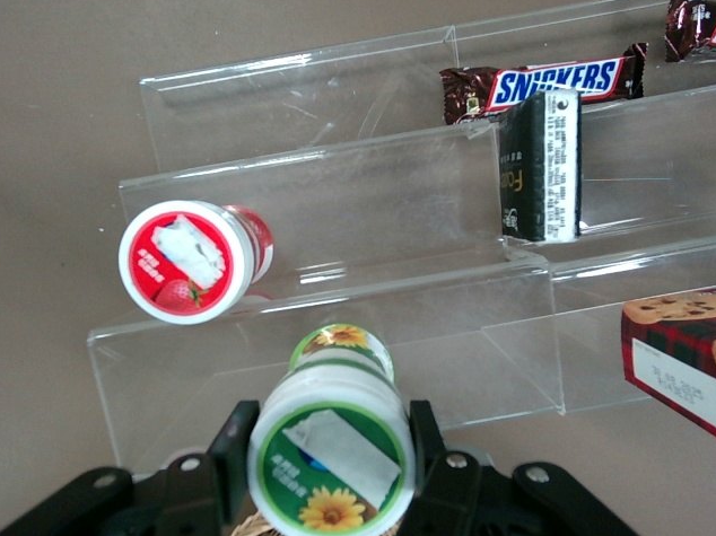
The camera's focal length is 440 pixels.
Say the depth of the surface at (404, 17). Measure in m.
0.336m.
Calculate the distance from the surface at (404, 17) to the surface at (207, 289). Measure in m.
0.272m.
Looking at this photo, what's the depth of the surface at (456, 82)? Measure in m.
0.307m.
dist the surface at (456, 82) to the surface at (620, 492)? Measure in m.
0.383m.
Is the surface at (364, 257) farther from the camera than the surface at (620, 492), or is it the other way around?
The surface at (620, 492).
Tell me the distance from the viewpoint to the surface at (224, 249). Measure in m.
0.187m.
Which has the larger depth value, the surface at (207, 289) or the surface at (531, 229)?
The surface at (531, 229).
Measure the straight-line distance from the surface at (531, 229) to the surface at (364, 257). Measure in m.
0.102m.
